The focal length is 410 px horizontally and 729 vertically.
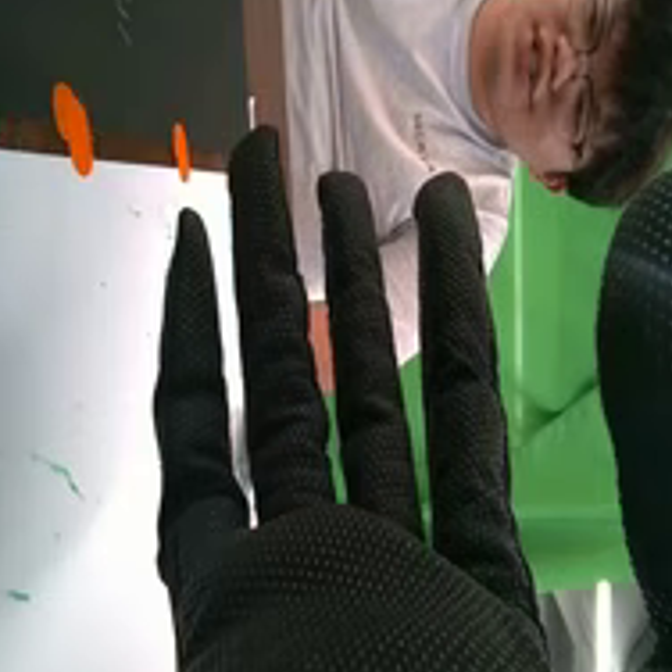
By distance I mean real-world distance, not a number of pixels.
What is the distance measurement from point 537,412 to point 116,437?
136.6cm

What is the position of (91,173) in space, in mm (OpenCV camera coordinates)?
(-109, -41, 179)

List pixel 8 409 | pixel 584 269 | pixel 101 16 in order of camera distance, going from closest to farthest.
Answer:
pixel 8 409 → pixel 101 16 → pixel 584 269

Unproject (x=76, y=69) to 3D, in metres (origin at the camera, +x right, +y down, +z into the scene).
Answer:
(-0.111, -0.064, 0.173)

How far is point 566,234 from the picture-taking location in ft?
4.198

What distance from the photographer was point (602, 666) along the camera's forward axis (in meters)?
2.400

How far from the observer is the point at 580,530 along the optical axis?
1315mm

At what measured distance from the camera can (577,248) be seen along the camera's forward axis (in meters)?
1.274

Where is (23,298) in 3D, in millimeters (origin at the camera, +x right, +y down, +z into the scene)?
(-114, -8, 147)

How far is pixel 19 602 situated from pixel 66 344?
55mm

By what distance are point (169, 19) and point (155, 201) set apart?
0.067 meters

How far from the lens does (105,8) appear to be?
7.48 inches

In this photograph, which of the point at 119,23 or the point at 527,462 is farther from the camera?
the point at 527,462

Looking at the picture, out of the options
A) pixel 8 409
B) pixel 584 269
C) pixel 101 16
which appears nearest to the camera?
pixel 8 409

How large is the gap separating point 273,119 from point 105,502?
29.9 centimetres

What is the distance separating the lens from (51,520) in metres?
0.156

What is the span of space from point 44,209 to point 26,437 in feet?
0.162

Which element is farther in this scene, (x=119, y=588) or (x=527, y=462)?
(x=527, y=462)

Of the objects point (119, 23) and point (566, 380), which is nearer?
point (119, 23)

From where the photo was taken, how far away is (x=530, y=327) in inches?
51.62

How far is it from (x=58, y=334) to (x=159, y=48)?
117mm

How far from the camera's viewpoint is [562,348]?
1293 millimetres

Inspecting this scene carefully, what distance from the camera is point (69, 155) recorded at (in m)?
0.168
